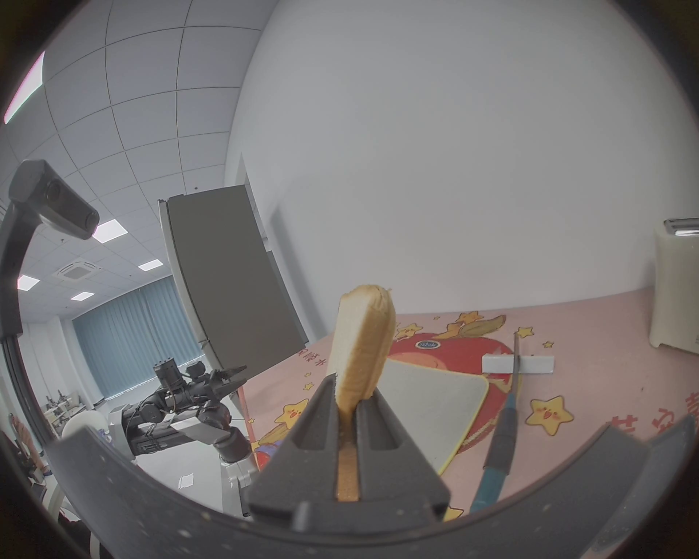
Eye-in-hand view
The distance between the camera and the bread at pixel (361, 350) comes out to 6.1 centimetres.
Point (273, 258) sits 154.7 centimetres from the camera.
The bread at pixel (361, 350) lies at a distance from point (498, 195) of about 47.9 centimetres.
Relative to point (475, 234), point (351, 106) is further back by 11.2 centimetres.
